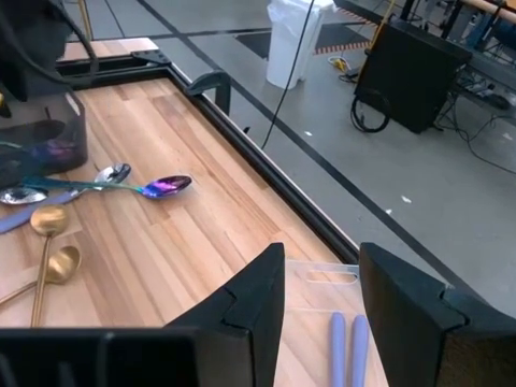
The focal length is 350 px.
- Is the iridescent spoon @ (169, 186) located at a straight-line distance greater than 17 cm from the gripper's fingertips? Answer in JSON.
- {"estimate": true}
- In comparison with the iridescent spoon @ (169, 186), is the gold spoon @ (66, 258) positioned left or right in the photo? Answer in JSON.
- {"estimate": "left"}
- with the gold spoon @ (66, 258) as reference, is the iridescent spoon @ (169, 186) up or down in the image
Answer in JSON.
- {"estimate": "up"}
